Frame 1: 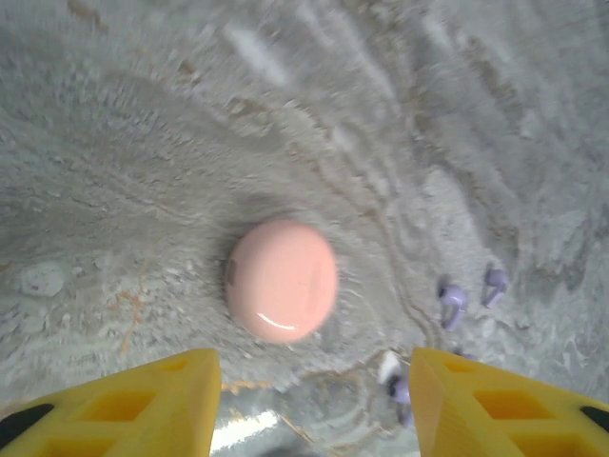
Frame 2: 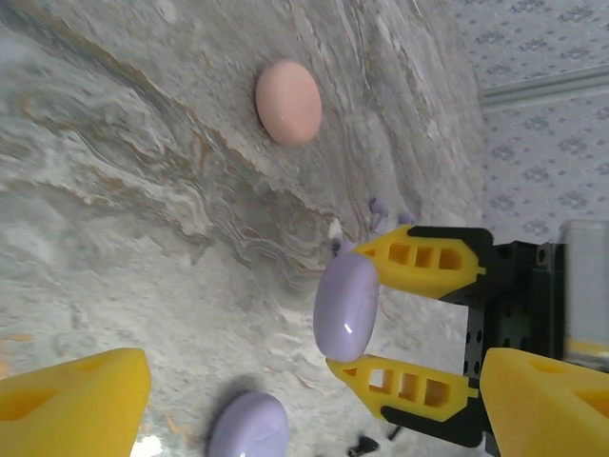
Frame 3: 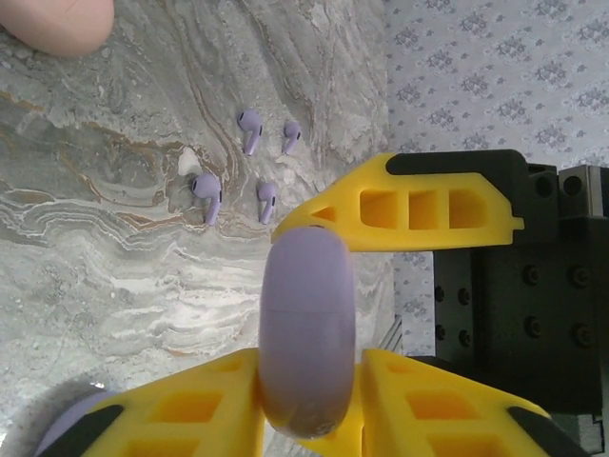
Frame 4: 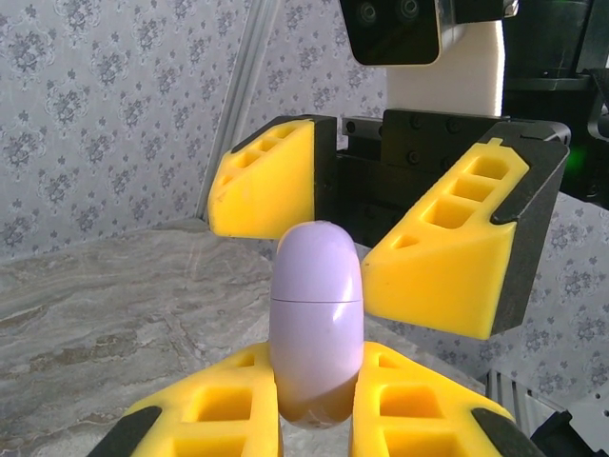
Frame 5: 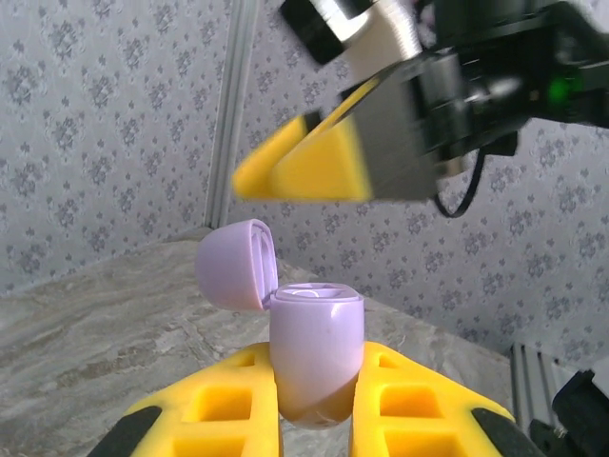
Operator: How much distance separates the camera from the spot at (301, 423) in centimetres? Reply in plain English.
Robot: Depth: 7.4 cm.
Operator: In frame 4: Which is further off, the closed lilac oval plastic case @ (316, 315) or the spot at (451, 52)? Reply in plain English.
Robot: The spot at (451, 52) lies farther out.
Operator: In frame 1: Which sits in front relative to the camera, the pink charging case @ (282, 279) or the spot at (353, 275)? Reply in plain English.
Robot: the pink charging case @ (282, 279)
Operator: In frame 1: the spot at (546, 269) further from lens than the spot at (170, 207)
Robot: yes
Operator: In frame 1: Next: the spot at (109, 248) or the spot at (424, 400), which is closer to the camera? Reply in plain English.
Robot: The spot at (424, 400) is closer.
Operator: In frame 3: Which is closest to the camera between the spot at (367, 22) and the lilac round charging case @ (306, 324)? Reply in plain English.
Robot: Going with the lilac round charging case @ (306, 324).
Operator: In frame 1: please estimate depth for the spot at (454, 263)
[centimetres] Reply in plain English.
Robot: It's 26.8 cm away.
